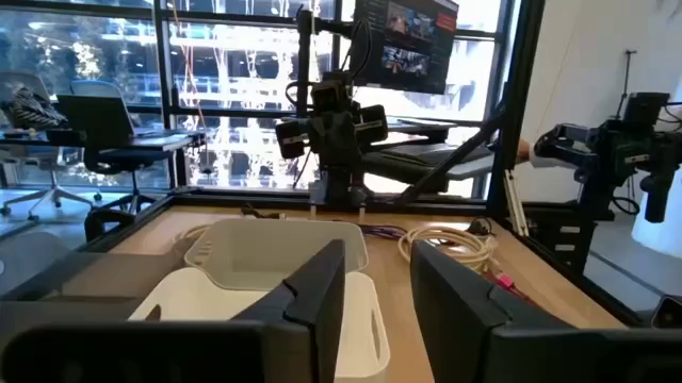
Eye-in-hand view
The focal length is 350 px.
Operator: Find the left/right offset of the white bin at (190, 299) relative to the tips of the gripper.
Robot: Left: 0.160 metres.
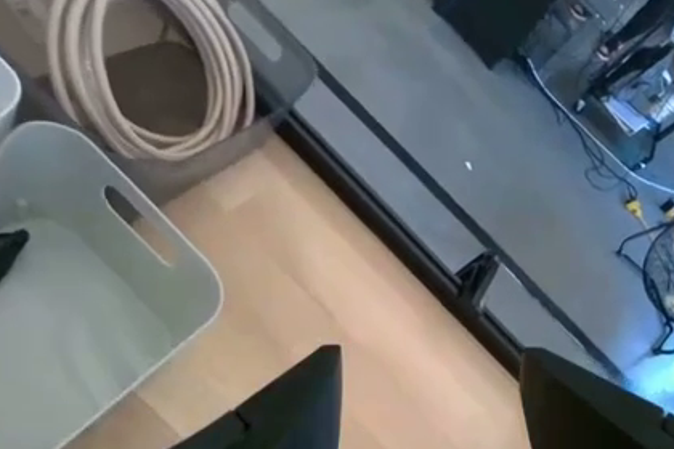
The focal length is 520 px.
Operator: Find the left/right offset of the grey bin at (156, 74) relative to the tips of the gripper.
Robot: Left: 0.199 metres.
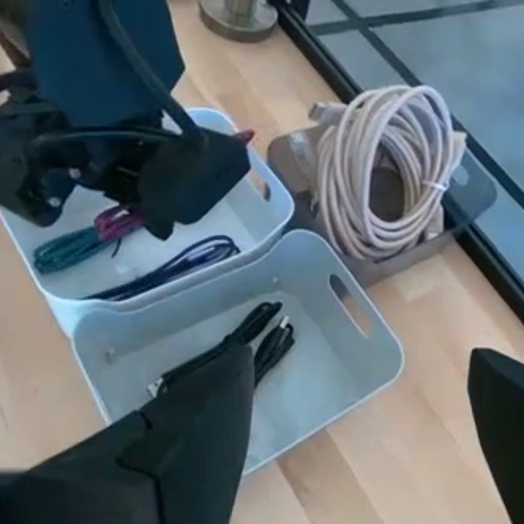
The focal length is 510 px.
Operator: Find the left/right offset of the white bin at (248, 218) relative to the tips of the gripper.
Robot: Left: 0.077 metres.
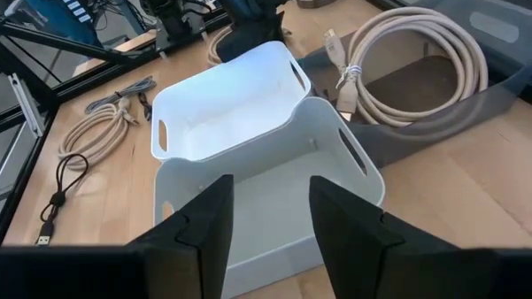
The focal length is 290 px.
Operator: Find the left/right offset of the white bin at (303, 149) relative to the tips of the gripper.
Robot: Right: 0.054 metres.
